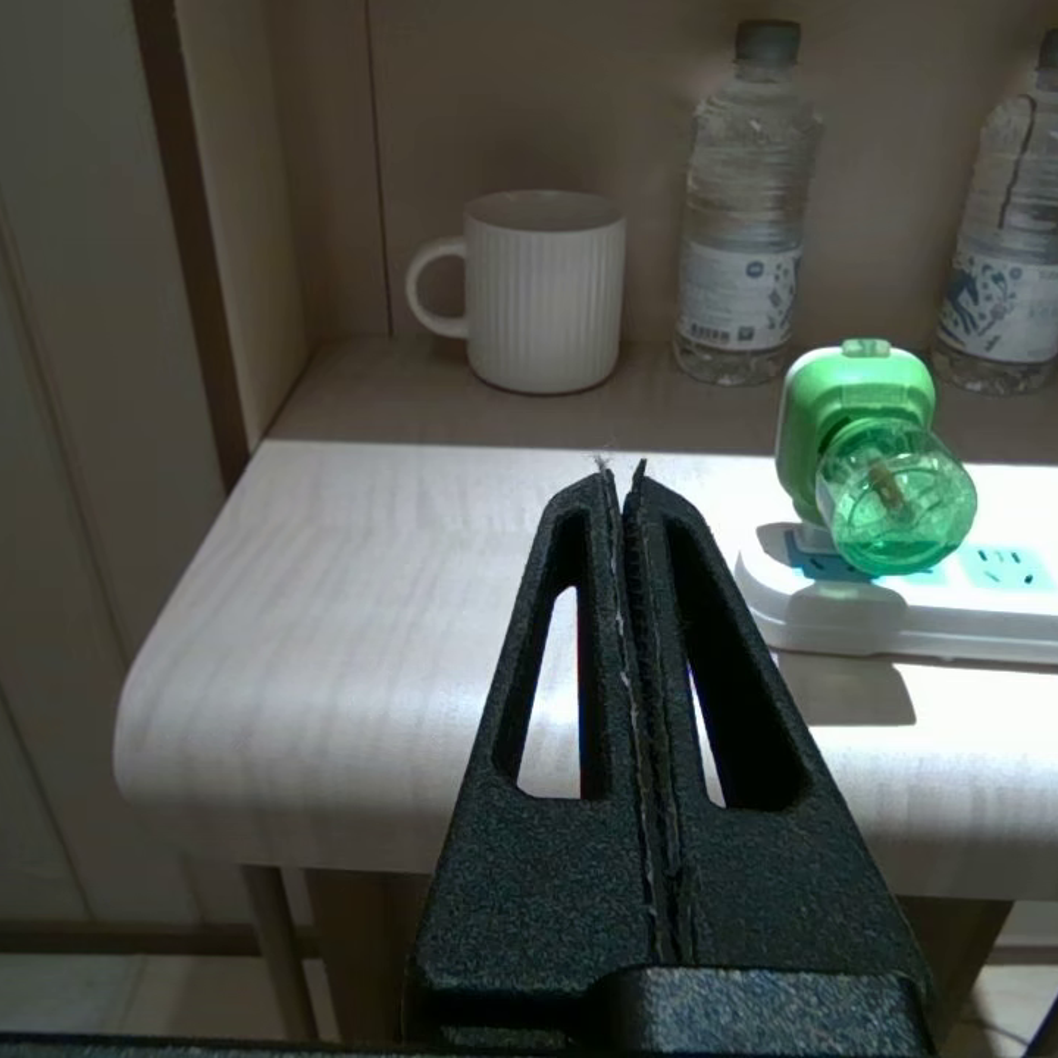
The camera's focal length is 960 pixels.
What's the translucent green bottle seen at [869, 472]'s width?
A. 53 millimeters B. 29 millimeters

A

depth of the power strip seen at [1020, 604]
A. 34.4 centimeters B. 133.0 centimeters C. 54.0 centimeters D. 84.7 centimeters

A

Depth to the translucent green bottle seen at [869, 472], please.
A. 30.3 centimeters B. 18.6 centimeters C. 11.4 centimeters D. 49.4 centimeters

A

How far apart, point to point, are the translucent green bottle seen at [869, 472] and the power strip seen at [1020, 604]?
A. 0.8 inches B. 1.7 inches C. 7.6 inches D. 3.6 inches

D

